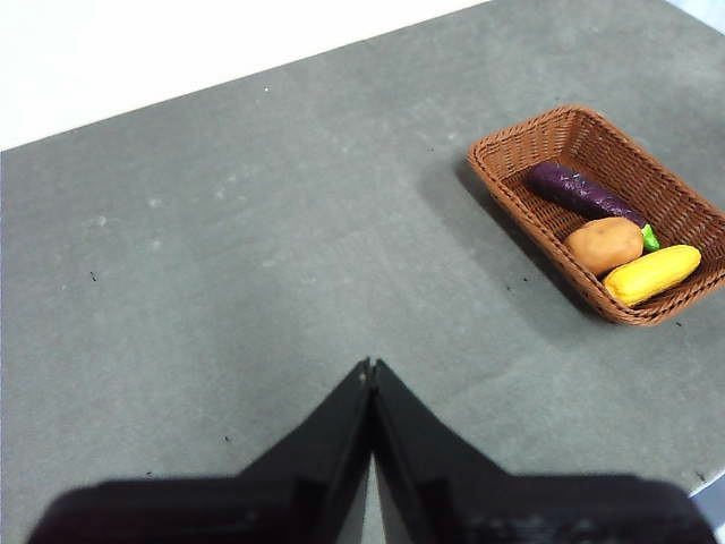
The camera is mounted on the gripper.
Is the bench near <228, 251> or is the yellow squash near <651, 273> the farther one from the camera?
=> the bench
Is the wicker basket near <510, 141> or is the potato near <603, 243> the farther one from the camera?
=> the wicker basket
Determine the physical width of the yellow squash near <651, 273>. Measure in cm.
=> 4.1 cm
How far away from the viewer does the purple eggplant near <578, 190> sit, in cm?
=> 60.8 cm
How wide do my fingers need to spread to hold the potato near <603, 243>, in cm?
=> 7.5 cm
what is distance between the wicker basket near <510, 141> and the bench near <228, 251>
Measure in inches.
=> 14.6 in
